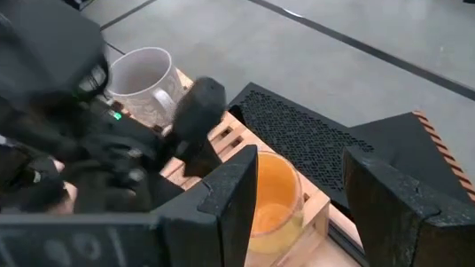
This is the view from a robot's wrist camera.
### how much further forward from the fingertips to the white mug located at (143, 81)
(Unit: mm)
~337 millimeters

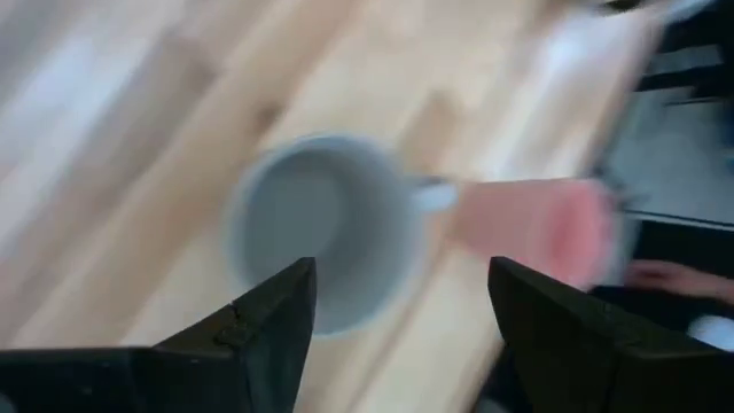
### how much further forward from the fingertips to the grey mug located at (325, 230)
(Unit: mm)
~148 millimeters

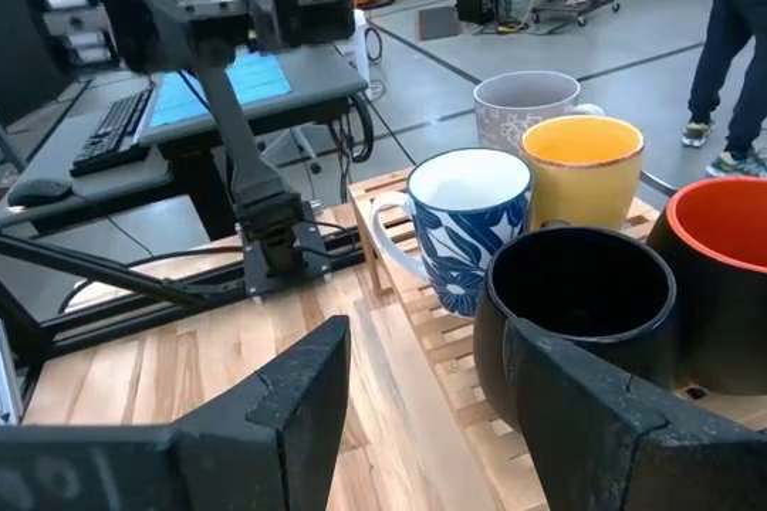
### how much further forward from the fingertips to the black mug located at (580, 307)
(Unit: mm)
~153 millimeters

